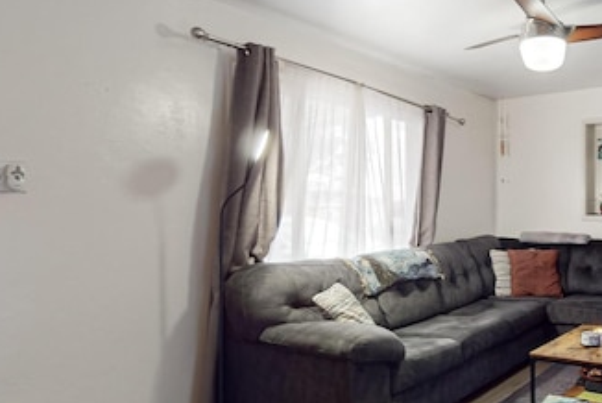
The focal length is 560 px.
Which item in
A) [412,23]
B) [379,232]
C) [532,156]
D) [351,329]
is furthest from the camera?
[532,156]

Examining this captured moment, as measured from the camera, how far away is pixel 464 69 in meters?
4.45

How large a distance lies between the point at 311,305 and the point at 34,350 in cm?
131

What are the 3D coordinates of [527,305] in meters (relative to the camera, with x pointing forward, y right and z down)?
(4.08, 1.73, 0.80)

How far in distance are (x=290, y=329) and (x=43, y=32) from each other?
1.71 metres

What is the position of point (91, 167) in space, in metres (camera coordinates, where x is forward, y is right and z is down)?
(2.79, -0.92, -0.15)

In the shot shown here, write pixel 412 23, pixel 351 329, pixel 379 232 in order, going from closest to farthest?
pixel 351 329 → pixel 412 23 → pixel 379 232

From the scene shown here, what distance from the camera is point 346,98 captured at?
395 cm

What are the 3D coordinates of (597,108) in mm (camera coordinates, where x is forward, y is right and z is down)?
(4862, 2751, -871)

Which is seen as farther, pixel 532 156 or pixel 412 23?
pixel 532 156

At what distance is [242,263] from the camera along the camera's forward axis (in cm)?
314

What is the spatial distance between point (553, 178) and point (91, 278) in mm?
4180

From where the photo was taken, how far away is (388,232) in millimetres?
4304

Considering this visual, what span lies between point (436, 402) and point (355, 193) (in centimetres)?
157

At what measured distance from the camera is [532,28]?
257 centimetres

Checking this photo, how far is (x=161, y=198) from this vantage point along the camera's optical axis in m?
3.02

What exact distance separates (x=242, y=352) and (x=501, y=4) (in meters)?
2.35

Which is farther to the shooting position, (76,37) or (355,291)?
(355,291)

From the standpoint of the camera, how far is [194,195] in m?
3.15

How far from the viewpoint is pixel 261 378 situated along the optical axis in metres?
2.95

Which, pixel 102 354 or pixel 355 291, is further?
pixel 355 291

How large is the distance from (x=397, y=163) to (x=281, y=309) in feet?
6.17

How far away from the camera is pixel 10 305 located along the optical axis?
101 inches
